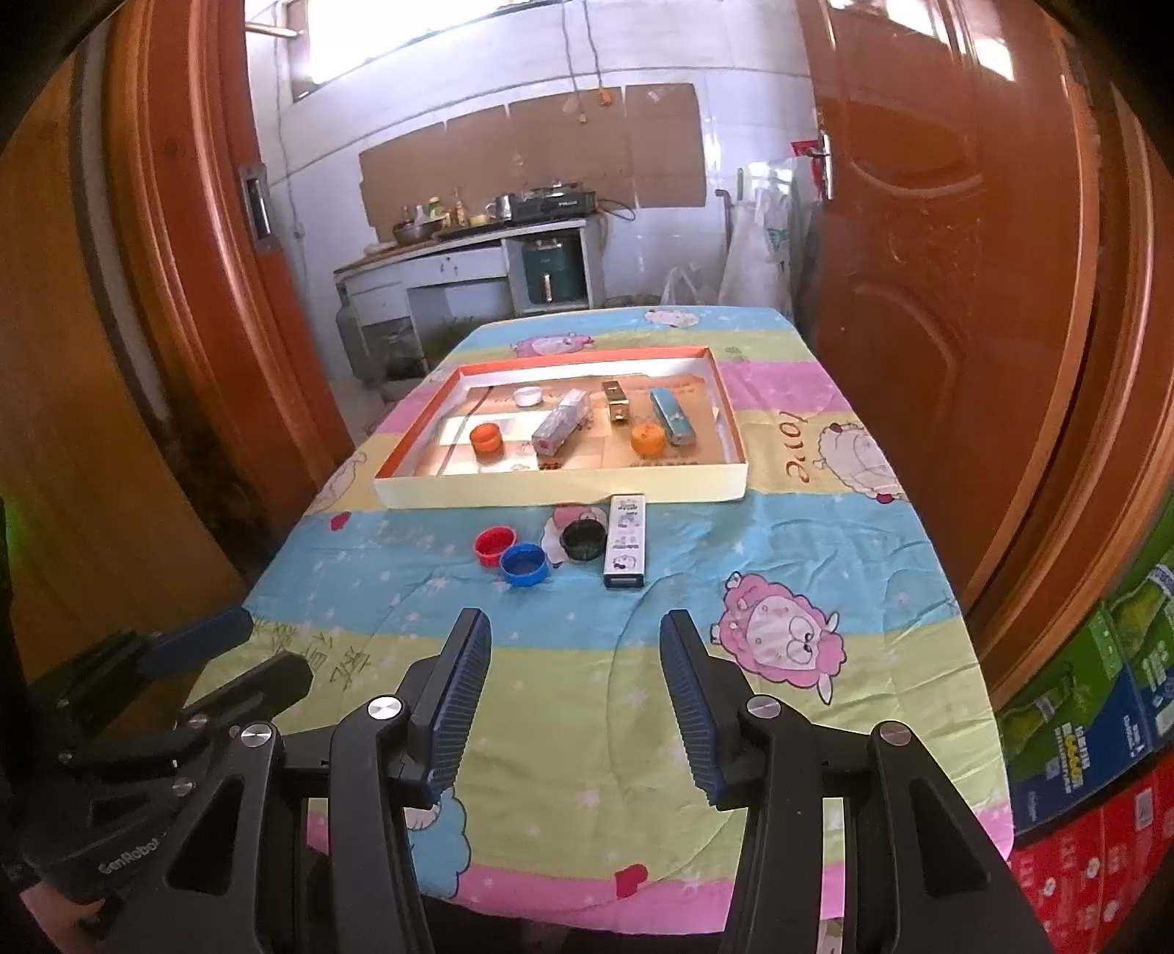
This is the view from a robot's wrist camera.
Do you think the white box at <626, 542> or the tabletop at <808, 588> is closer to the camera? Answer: tabletop
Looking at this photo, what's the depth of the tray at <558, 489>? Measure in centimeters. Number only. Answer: 33.2
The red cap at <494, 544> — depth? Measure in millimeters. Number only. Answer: 313
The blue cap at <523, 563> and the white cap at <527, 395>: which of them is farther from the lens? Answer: white cap
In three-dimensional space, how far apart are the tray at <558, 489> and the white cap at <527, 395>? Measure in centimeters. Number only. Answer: 17.0
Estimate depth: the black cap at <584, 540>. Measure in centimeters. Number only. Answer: 30.3
